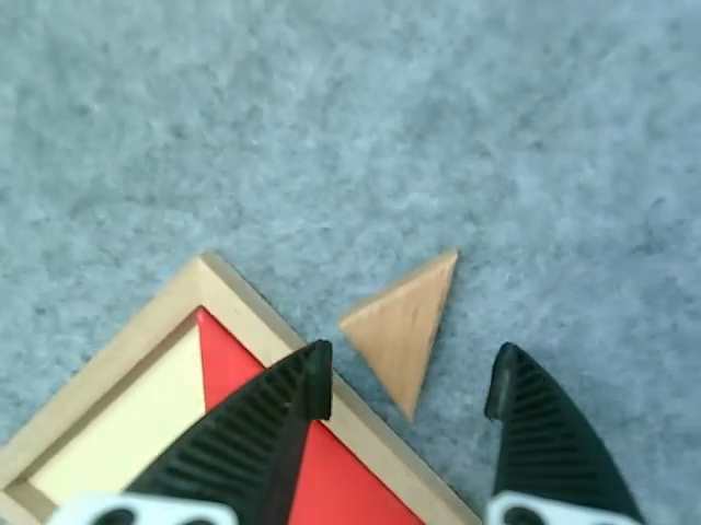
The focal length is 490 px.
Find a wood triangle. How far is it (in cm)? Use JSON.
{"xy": [404, 322], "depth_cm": 12.3}
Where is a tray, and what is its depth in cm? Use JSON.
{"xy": [111, 371], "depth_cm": 14.1}
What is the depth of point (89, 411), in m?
0.15
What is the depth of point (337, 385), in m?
0.13
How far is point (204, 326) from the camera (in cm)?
13.1
